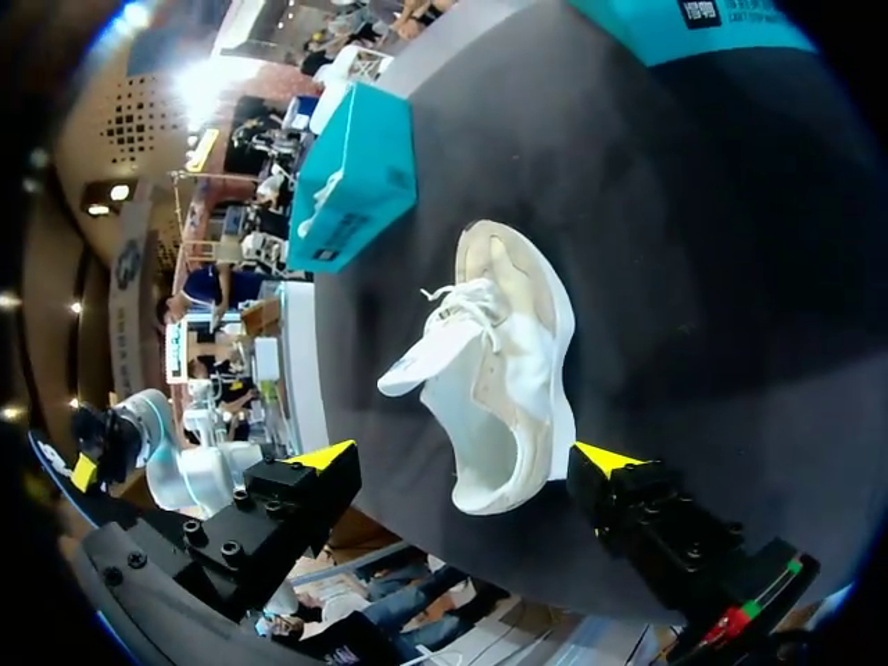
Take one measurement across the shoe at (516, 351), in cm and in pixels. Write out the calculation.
Physical size ≈ 16.0 cm
Endpoints: (429, 409), (573, 315)
Apparent size = √((573 − 429)² + (409 − 315)²) = 172 px
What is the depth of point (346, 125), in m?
0.50
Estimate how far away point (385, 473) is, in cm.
55.7
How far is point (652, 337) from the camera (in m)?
0.22
